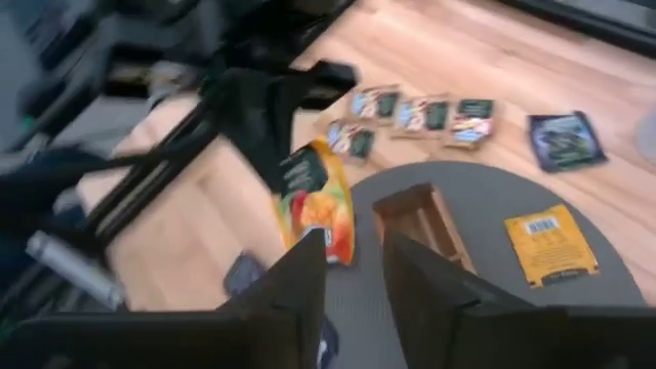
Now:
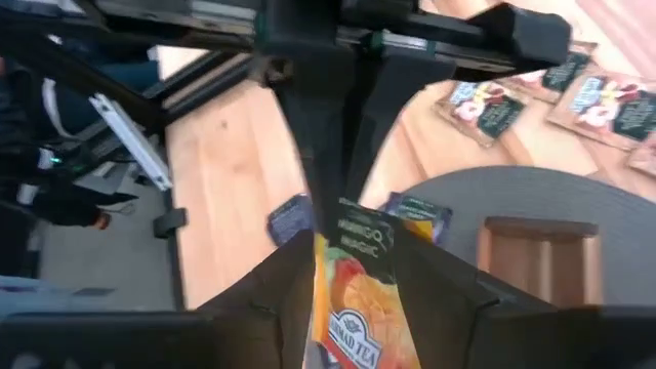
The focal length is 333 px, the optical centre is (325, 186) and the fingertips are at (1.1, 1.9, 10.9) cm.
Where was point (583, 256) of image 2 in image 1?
[436, 206]
